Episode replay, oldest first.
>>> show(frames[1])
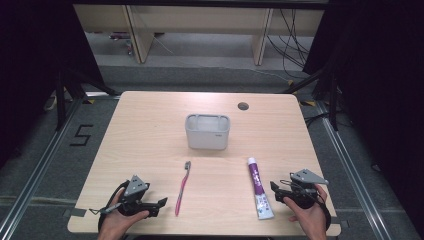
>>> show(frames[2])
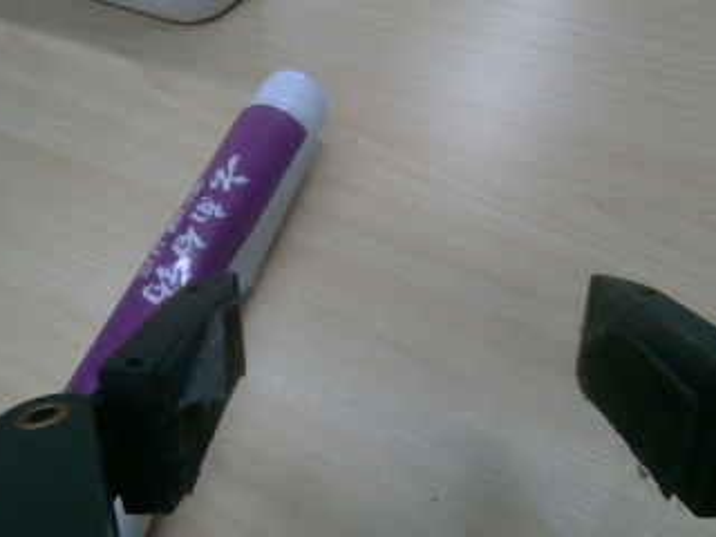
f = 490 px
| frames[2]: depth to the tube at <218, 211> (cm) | 14.2 |
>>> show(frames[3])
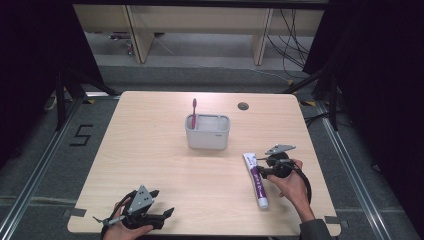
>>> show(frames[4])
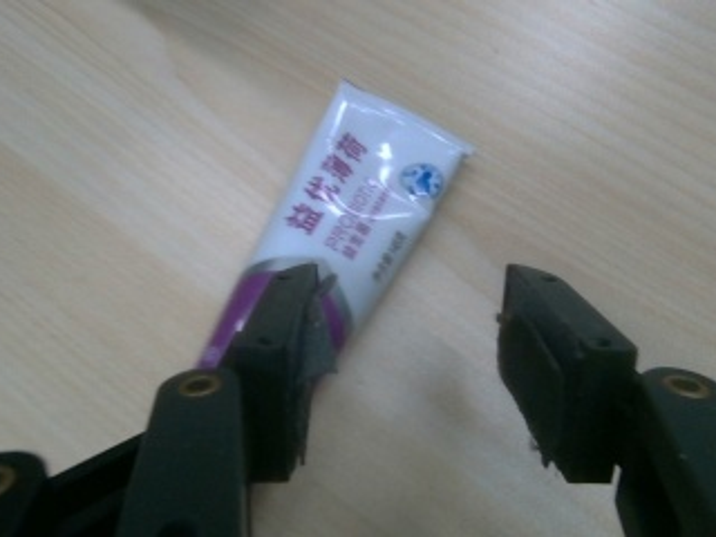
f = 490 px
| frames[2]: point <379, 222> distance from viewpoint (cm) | 17.9 |
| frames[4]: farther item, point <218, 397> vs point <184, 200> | point <184, 200> |
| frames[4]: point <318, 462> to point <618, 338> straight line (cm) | 8.3 |
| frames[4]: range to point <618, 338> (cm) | 7.2 |
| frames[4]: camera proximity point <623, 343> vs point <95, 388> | point <623, 343> |
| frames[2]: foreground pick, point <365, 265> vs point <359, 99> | point <365, 265> |
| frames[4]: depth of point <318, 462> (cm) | 12.5 |
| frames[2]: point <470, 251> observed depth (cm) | 17.1 |
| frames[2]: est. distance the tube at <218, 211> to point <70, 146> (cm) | 10.6 |
